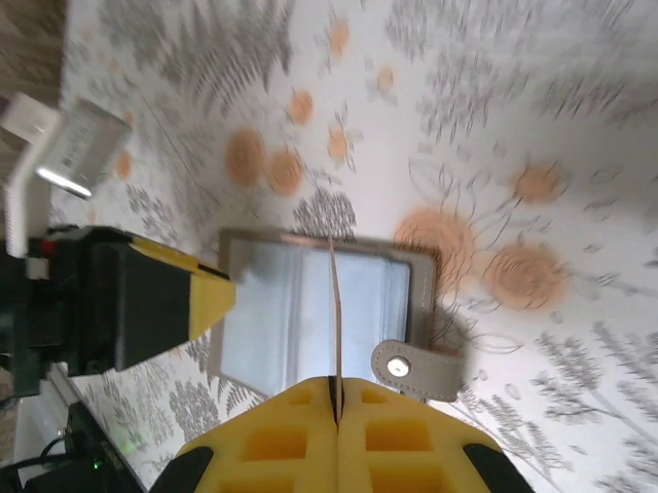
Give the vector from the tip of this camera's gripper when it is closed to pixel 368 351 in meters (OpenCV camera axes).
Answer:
(0.017, 0.018, 0.109)

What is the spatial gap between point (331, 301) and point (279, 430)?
0.475 ft

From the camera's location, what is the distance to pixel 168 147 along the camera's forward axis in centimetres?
33.0

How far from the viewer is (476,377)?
17.7cm

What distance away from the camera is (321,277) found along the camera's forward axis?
218 mm

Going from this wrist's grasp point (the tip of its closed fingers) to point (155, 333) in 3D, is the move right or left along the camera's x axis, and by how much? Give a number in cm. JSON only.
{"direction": "left", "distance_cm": 8.8}

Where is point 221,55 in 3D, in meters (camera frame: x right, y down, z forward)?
(-0.078, -0.135, 0.282)

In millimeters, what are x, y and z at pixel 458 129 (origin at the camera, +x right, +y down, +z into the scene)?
(56, -52, 179)

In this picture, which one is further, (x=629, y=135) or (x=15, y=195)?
(x=15, y=195)

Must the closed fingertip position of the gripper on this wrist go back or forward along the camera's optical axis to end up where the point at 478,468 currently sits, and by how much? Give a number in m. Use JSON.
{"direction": "back", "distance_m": 0.038}

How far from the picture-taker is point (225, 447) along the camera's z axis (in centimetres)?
6.2

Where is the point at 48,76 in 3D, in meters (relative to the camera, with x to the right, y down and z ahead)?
(-0.366, -0.220, 0.513)

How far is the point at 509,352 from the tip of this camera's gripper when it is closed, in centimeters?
10.6

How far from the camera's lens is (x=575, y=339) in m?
0.153

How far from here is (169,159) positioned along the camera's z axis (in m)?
0.329

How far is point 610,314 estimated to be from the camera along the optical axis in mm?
146

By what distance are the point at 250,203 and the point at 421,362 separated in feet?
0.508

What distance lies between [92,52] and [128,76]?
92 mm

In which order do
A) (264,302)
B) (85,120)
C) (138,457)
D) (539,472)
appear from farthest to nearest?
(138,457) > (264,302) > (85,120) > (539,472)

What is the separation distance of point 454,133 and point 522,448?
0.454 feet

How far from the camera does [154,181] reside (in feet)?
1.129

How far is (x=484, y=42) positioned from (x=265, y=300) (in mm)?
180

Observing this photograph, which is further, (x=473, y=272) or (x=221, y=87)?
(x=221, y=87)

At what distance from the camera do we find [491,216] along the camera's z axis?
0.171 metres

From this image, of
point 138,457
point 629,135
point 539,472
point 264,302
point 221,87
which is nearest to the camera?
point 629,135

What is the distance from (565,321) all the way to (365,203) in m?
0.106

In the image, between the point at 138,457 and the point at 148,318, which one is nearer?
the point at 148,318
